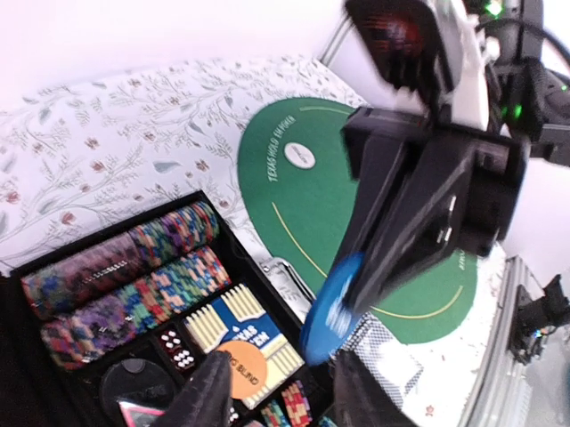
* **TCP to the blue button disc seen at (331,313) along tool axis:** 20mm
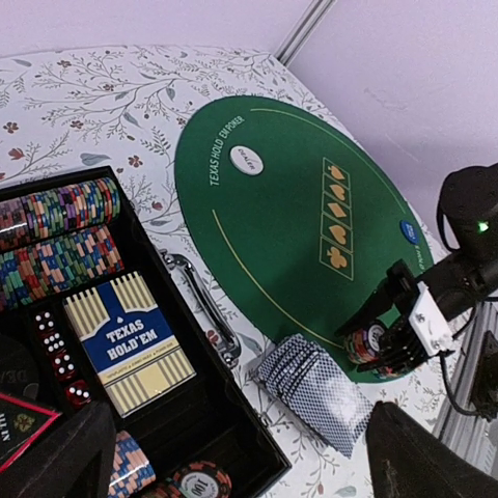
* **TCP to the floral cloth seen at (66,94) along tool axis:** 339mm
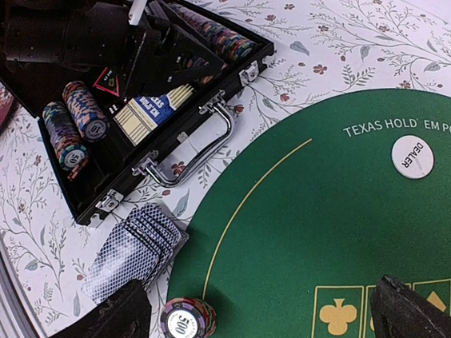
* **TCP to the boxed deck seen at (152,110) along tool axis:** 219mm
